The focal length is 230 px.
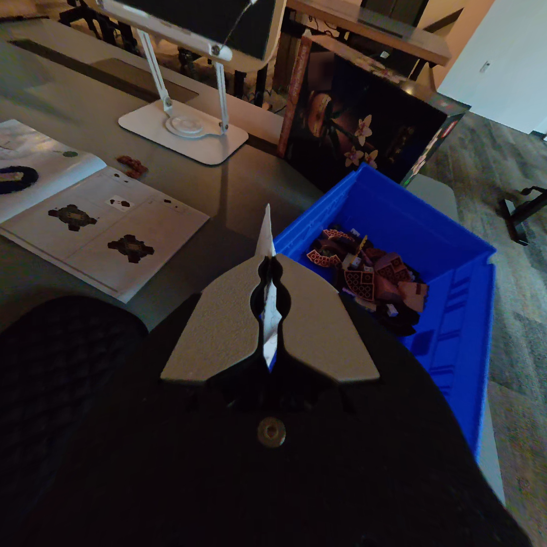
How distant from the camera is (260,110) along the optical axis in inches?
24.15

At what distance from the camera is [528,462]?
2.964 ft

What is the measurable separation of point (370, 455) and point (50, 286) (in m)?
0.348

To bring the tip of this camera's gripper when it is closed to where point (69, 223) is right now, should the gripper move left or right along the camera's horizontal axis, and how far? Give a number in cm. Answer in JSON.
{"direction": "left", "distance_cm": 27.2}

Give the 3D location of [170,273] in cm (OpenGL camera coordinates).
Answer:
(-13.5, 0.0, -30.0)

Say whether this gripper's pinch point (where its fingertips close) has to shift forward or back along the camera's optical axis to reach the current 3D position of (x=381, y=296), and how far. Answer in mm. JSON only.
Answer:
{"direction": "forward", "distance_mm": 173}

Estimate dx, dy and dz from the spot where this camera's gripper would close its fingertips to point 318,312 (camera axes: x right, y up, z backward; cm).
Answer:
(1.8, -2.5, 5.8)

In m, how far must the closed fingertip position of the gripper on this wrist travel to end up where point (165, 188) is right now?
0.328

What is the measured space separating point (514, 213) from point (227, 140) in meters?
2.503

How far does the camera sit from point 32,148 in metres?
0.370

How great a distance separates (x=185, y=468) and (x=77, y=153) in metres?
0.512

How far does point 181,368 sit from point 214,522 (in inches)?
1.39

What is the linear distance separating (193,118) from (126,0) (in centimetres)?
18.0

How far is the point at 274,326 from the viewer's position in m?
0.158

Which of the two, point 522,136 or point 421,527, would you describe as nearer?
point 421,527

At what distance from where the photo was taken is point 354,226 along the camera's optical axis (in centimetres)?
38.9

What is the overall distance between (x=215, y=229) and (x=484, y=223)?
2.307 meters

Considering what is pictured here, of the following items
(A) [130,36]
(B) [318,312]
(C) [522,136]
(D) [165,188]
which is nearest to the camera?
(B) [318,312]

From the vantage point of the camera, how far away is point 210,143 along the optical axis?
477 mm

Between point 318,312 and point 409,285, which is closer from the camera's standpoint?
point 318,312

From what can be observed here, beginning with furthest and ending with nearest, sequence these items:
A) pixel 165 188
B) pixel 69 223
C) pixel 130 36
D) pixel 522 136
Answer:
1. pixel 522 136
2. pixel 130 36
3. pixel 165 188
4. pixel 69 223

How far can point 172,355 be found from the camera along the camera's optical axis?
0.228ft

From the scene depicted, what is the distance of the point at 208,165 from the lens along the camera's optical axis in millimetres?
440

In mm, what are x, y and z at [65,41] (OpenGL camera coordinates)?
(-543, 606, -600)

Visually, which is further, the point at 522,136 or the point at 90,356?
the point at 522,136

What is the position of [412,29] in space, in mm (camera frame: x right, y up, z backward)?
(903, 1581, -1489)

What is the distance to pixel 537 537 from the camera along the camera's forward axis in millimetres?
776
